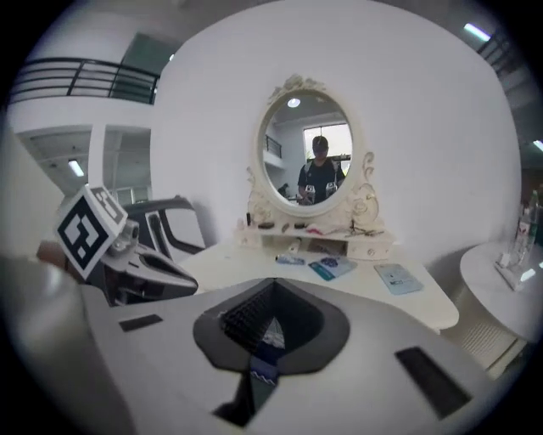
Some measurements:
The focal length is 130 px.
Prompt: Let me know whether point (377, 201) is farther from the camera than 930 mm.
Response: no

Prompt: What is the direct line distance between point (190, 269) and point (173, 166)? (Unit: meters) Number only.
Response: 1.198

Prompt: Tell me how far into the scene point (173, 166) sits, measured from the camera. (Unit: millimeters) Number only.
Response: 1080

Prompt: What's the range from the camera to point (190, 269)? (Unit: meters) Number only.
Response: 0.455

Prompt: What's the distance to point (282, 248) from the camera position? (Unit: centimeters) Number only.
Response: 60.2

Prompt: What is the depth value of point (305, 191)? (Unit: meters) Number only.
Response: 0.603

